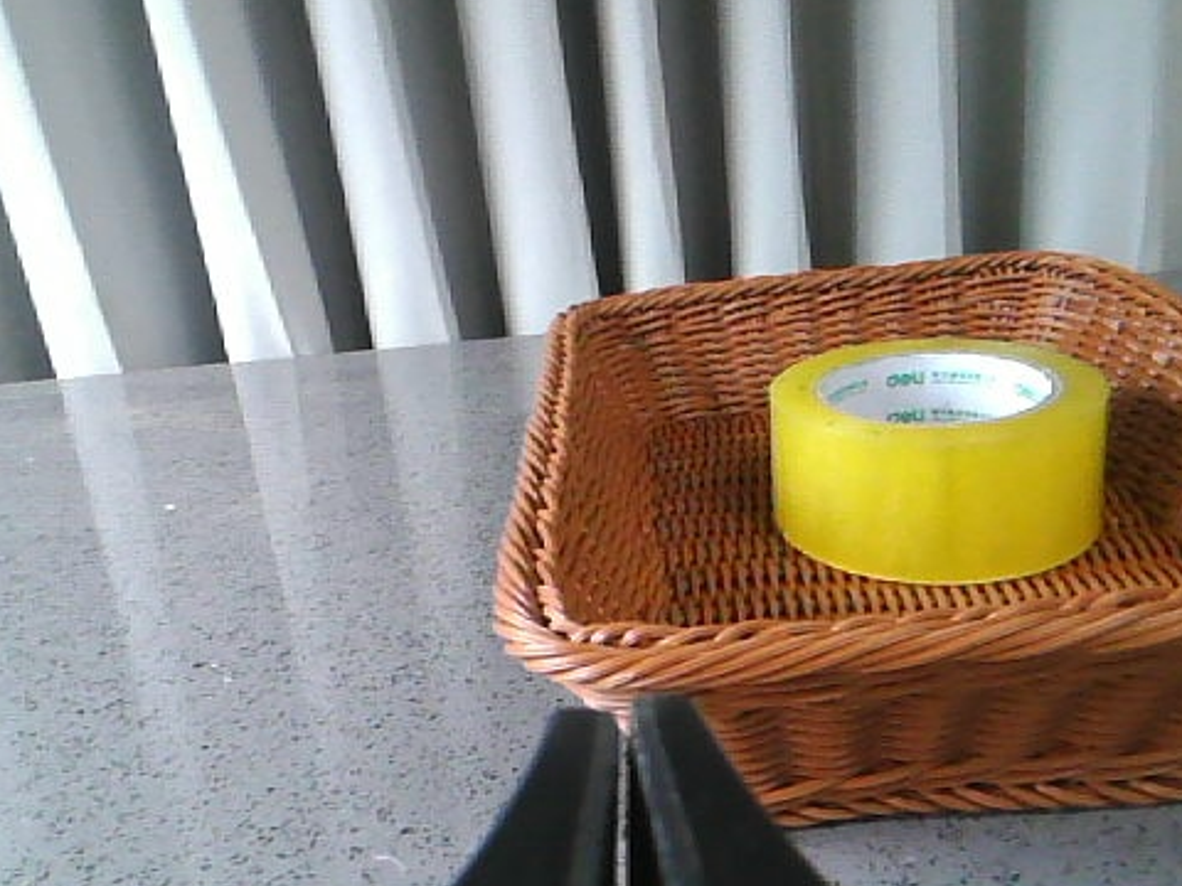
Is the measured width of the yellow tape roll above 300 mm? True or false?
false
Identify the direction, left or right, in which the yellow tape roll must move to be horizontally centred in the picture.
left
